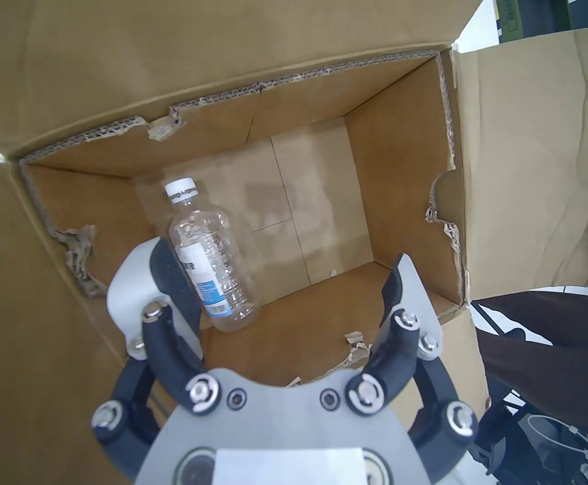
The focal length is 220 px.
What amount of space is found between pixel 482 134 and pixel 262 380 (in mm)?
285

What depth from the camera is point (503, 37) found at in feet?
1.77

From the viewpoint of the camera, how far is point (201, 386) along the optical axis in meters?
0.06

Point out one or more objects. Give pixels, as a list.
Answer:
- clear plastic bottle [207,258]

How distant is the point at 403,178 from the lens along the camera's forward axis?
0.23 metres

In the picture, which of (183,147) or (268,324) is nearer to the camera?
(183,147)

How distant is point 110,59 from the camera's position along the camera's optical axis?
88 mm

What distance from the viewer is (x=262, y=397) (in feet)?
0.20

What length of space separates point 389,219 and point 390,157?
3.07 inches

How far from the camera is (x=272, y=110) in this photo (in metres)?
0.18

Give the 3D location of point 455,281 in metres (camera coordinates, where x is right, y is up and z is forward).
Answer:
(0.169, -0.037, 0.212)

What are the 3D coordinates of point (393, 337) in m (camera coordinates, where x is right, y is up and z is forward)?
(0.040, -0.034, 0.079)

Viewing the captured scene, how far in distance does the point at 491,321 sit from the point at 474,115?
138.2 centimetres

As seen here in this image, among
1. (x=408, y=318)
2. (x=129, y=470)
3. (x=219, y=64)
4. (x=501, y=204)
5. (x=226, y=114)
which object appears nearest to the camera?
(x=129, y=470)

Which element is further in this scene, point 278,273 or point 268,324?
point 278,273

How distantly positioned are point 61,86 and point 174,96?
0.05m

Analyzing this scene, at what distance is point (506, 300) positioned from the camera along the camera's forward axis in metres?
0.83

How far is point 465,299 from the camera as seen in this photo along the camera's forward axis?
21.4cm
